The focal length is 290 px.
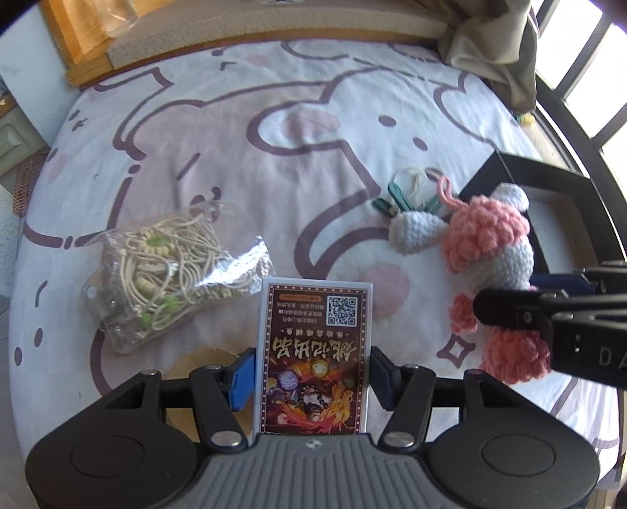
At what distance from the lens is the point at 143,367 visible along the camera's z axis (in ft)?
0.60

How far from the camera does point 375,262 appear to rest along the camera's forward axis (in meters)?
0.22

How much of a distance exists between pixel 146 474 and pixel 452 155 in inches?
13.51

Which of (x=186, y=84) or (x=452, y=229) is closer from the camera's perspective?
(x=452, y=229)

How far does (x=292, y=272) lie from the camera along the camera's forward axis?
0.21 metres

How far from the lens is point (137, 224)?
197 mm

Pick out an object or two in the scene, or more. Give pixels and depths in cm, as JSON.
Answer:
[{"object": "cartoon bedsheet", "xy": [235, 156], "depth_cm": 24.3}, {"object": "dark red card pack", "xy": [316, 352], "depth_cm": 13.7}]

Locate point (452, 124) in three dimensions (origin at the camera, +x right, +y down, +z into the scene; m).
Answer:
(0.172, -0.199, 0.289)

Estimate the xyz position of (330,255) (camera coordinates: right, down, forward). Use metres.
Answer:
(0.013, -0.023, 0.219)

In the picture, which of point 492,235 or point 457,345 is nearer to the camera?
point 492,235

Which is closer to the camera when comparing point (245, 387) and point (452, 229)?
point (245, 387)

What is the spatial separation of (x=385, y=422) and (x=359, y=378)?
0.229ft

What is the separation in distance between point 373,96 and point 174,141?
0.753 feet

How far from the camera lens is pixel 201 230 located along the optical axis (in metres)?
0.20

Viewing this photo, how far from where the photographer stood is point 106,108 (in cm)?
27.0

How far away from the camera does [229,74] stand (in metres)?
0.29

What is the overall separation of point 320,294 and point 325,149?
0.553 feet

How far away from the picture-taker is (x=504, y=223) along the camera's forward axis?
12.0 cm
